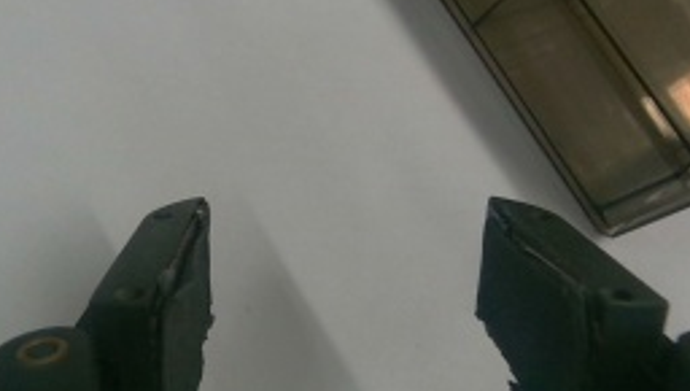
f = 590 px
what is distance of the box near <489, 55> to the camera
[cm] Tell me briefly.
The z-distance from the camera to the box near <489, 55> is 19.9cm.
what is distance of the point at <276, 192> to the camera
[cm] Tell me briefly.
The z-distance from the camera to the point at <276, 192> is 14.9cm.
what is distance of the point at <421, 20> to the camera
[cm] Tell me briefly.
The z-distance from the camera to the point at <421, 20> is 19.9cm.
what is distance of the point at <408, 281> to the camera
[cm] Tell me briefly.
The z-distance from the camera to the point at <408, 281> is 15.7cm.
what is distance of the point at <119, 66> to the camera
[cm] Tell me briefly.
The z-distance from the camera to the point at <119, 66> is 14.3cm.
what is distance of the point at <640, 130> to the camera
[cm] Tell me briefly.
The z-distance from the camera to the point at <640, 130> is 17.6cm.
